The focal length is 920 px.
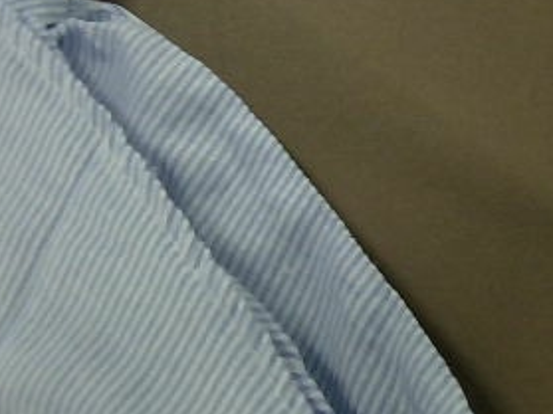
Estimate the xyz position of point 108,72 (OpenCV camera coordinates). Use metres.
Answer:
(-0.039, -0.031, 0.221)

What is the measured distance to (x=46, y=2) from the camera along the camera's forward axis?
0.233 meters

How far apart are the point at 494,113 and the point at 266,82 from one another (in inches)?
2.21

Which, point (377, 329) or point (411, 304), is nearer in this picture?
point (377, 329)

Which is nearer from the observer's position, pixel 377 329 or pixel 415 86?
pixel 377 329

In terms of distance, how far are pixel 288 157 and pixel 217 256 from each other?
28 millimetres

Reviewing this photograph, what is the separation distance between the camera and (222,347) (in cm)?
18.4

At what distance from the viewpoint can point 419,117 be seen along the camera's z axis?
0.695ft

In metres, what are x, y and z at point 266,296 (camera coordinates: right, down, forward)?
(-0.002, 0.019, 0.197)

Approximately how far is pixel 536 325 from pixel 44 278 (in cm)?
11.0

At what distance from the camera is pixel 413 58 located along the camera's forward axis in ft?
0.700

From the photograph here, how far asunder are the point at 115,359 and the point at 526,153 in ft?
0.329

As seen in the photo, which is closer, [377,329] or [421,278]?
[377,329]

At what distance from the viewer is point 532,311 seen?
200 mm

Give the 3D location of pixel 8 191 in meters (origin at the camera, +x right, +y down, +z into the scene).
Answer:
(-0.060, -0.004, 0.217)

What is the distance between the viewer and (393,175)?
21.3 cm

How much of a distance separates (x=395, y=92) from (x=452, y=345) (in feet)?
0.199

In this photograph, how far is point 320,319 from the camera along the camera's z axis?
193 mm

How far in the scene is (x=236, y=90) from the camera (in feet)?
0.745

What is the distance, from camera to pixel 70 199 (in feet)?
0.684

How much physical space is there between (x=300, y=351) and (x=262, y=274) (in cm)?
1.9
